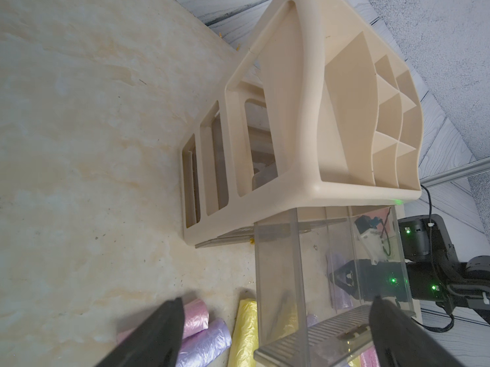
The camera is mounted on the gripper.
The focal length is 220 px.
How big is the gap between the gripper tips and the beige organizer located at (289, 109) in millimetres? Tell me briefly. Close to 128 mm.
